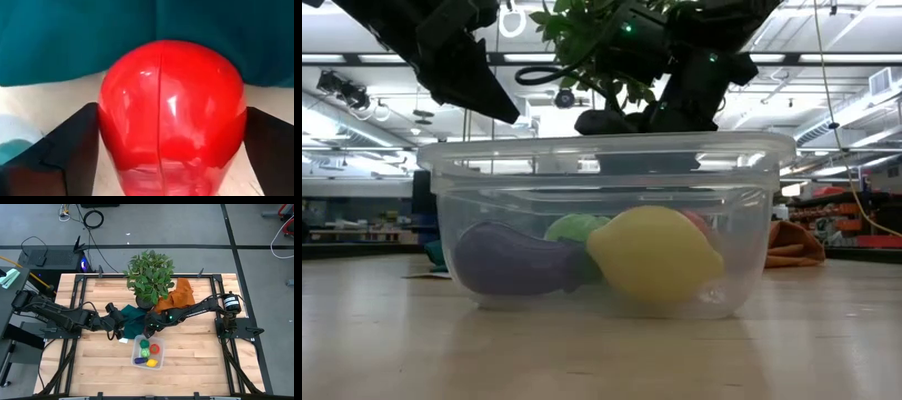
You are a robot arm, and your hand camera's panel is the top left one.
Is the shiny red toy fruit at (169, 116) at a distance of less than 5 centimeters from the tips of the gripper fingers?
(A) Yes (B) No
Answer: (A)
